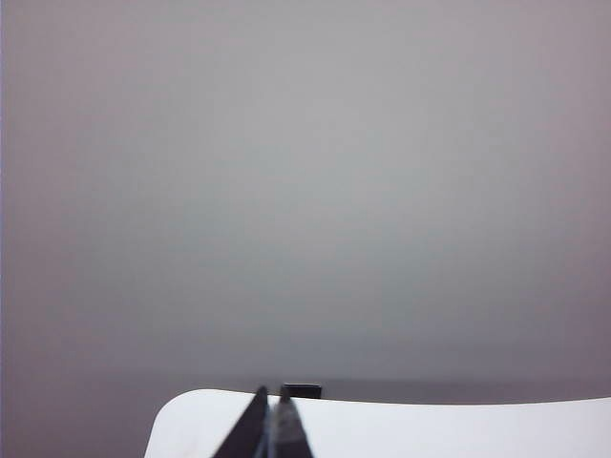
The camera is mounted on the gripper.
The actual distance between the surface at 569,269 and the surface at 312,122 is close to 602 mm.
Of the surface at 115,375 and the surface at 392,427, the camera is closer to the surface at 392,427.
The surface at 390,430 has a depth from the camera of 489 mm.
Measured from the camera, the closer of the surface at 310,20 and the surface at 318,357 is the surface at 310,20.
